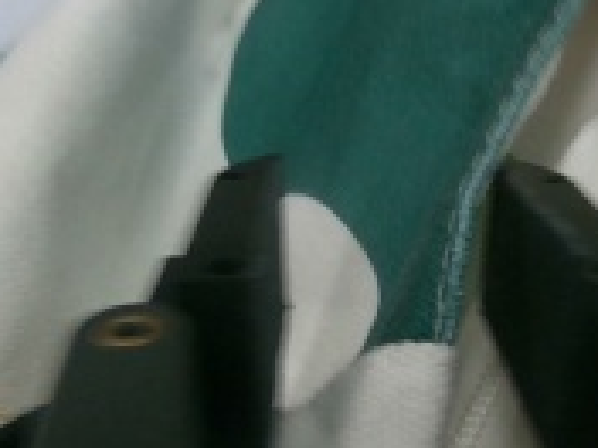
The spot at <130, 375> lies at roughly 7 centimetres from the camera.
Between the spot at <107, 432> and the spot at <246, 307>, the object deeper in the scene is the spot at <246, 307>.
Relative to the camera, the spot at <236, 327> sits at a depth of 8 centimetres.
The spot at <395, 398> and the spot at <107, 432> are 4 centimetres apart.
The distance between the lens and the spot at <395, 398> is 9 centimetres.
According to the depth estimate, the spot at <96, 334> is 8 centimetres from the camera.
